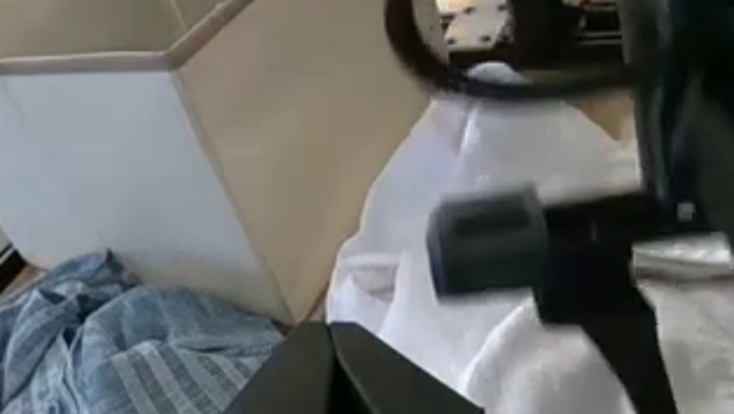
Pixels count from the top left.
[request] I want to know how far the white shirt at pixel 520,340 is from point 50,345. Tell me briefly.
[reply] The distance is about 0.30 meters.
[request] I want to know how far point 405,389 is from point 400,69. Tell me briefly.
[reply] The distance is about 0.53 meters.
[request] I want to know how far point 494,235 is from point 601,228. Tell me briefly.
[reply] The distance is about 0.03 meters.
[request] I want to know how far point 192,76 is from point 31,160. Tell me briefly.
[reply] The distance is about 0.18 meters.
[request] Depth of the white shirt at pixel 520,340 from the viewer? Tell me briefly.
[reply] Somewhere near 0.30 meters.
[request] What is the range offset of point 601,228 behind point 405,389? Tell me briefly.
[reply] About 0.13 meters further away.
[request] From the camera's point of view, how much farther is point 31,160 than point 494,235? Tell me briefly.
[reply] Point 31,160 is farther by 0.27 meters.
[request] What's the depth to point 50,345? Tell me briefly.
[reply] 0.45 meters, roughly.
